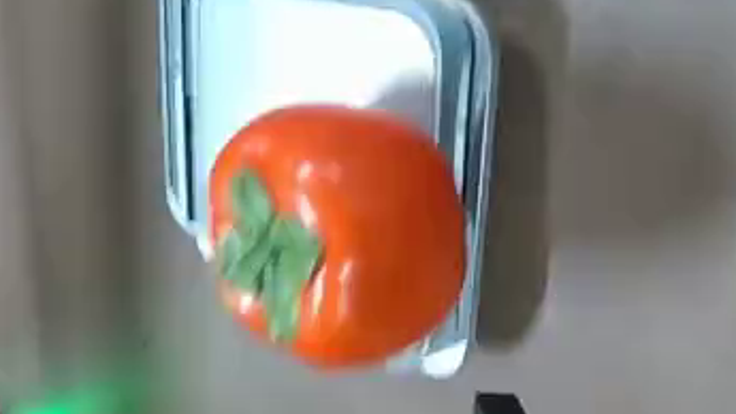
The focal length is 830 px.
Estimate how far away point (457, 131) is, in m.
0.28
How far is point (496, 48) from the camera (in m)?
0.29
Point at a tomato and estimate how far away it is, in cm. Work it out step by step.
Pixel: (333, 199)
Edge pixels: (337, 107), (337, 365)
Span in pixels = 365 - 107 = 258 px
Real span ~ 7.6 cm
Distance = focal length * real span / span in pixels = 830 * 7.6 / 258 = 24.4 cm
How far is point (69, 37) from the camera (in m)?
0.55
